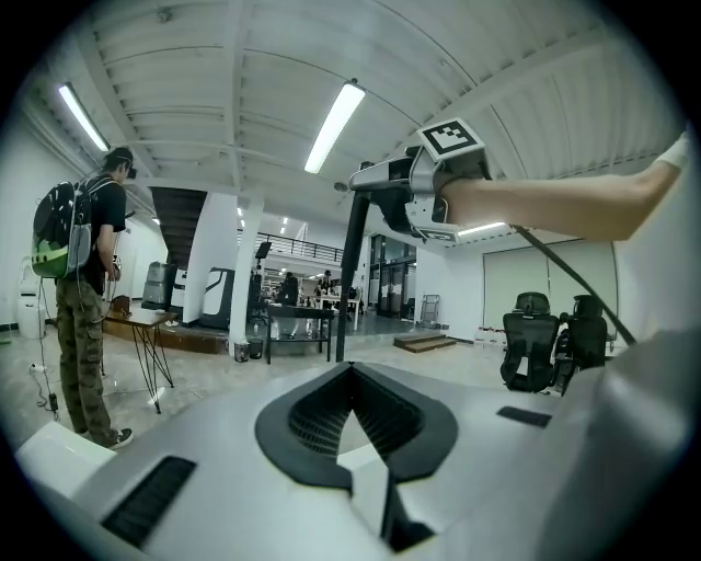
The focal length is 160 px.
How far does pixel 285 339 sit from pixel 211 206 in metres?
2.692

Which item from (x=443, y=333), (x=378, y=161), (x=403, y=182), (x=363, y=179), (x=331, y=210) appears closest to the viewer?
(x=403, y=182)

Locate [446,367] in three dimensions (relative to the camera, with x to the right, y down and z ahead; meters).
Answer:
(1.686, 1.525, 2.461)

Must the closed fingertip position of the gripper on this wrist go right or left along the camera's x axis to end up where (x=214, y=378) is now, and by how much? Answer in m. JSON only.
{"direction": "left", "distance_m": 1.561}

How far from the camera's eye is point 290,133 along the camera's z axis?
1523mm

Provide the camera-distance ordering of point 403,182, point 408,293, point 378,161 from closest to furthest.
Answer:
point 403,182
point 378,161
point 408,293

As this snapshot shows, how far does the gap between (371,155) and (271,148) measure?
53.07 inches

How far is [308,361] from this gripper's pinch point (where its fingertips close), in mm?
2761

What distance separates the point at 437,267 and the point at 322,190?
4.357 metres

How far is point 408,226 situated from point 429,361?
334.0 centimetres

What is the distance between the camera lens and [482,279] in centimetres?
397.6

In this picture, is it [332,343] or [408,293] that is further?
[408,293]

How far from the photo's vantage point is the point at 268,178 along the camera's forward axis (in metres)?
2.350

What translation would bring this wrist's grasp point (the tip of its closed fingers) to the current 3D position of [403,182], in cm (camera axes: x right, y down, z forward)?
(6.3, -18.4, 8.5)

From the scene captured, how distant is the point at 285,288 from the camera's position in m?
5.295

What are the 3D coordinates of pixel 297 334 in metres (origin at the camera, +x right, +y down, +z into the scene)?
(-0.865, 0.895, 2.587)

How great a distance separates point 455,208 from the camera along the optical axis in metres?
0.175

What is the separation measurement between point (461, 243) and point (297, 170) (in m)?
4.896

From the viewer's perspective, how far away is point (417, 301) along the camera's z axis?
5553 mm

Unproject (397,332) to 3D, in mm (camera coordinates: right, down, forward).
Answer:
(1180, 1304, 3953)

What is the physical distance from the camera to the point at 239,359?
6.619ft

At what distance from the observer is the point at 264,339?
8.094ft

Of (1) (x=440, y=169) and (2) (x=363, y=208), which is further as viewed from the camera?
(2) (x=363, y=208)

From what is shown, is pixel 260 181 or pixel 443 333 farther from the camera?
pixel 443 333

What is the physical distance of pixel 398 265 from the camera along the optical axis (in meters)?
5.764

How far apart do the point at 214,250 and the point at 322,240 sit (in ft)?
11.481

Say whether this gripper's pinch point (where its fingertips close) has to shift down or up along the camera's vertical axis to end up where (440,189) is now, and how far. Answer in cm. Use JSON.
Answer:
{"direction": "up", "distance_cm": 16.6}
